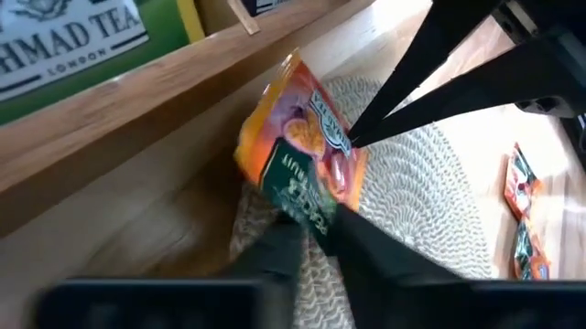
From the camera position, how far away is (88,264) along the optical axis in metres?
0.082

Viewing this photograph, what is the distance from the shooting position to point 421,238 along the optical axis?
0.565 ft

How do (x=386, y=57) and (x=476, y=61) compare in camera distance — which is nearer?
(x=386, y=57)

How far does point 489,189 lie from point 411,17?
15.7 centimetres

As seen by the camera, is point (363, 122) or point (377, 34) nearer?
point (363, 122)

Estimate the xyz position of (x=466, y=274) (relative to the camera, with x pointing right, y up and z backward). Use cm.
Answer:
(11.2, -7.0, -19.2)

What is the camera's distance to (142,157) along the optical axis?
0.316 ft

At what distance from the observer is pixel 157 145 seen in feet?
0.328

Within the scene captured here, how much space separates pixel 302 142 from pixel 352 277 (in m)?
0.049

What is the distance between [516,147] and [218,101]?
324 millimetres

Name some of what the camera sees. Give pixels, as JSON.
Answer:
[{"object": "brown wooden tray", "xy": [137, 119]}]

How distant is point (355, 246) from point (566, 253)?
408 mm

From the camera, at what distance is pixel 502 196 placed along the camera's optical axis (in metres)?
0.265

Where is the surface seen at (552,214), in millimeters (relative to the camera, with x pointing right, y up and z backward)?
(299, -54, -341)

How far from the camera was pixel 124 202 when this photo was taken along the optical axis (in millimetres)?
91

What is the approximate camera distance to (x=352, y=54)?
0.575 ft

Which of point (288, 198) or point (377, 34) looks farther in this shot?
point (377, 34)

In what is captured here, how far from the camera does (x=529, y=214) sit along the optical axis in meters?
0.284
